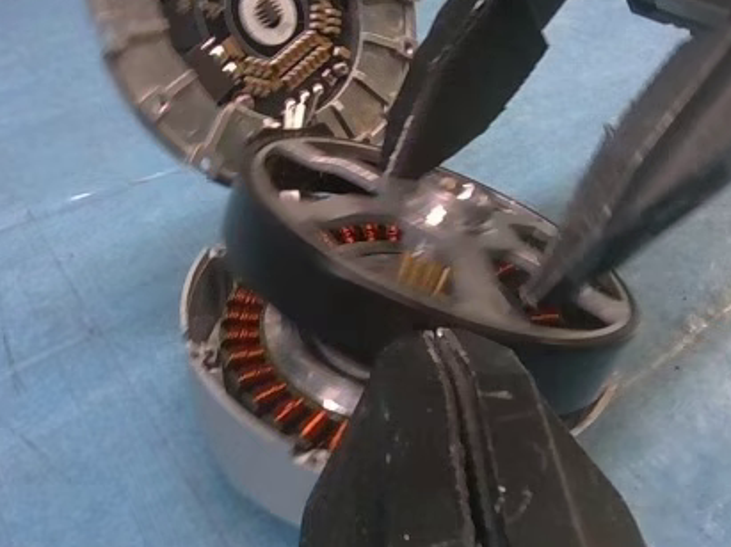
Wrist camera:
Say which is nearer to the lens: the point at (548, 345) or the lid at (242, 13). point at (548, 345)
What is the depth value of the motor housing at (232, 430)? I need it in millimeters. Number only. 137
If I'm looking through this camera, how far away is the point at (305, 441)? I need it in millimeters. Number only. 129
Which is the more faraway one, the point at (82, 446) or the point at (308, 299)? point at (82, 446)
